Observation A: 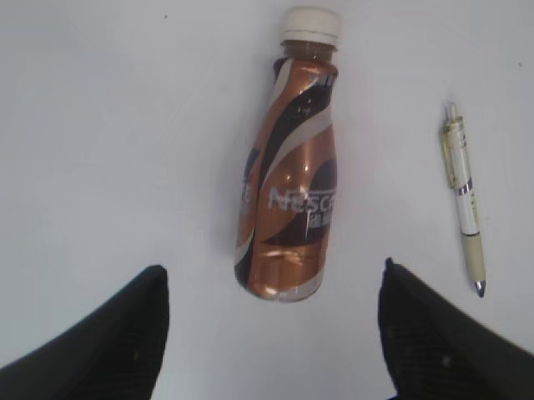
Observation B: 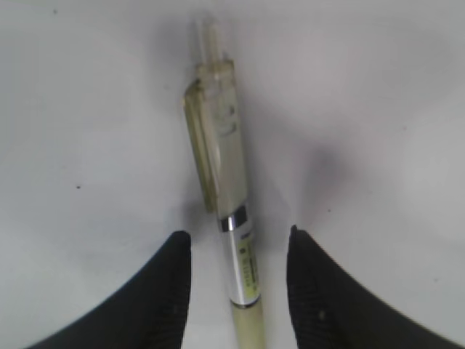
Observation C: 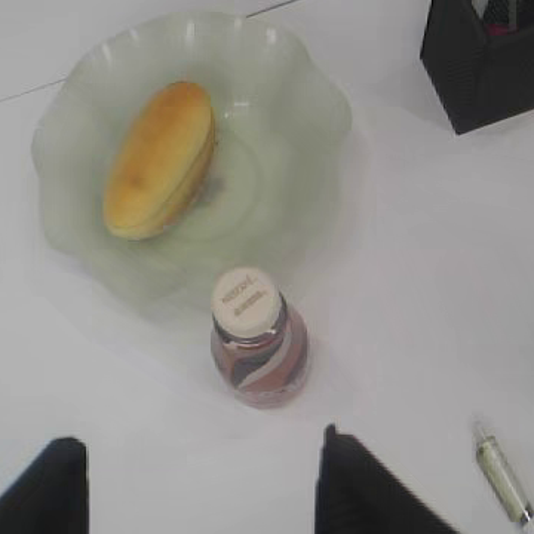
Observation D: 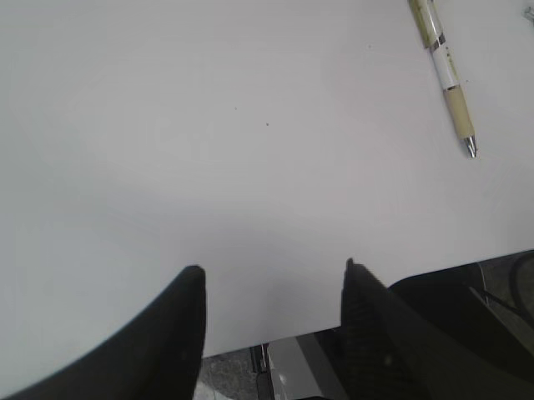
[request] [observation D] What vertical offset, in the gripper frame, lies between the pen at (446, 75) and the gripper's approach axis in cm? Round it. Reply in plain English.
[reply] 4 centimeters up.
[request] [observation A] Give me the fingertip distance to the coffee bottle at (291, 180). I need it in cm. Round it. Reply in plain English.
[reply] Estimated at 11 centimeters.
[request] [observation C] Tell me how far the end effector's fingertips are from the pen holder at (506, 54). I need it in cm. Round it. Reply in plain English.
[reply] Roughly 41 centimeters.
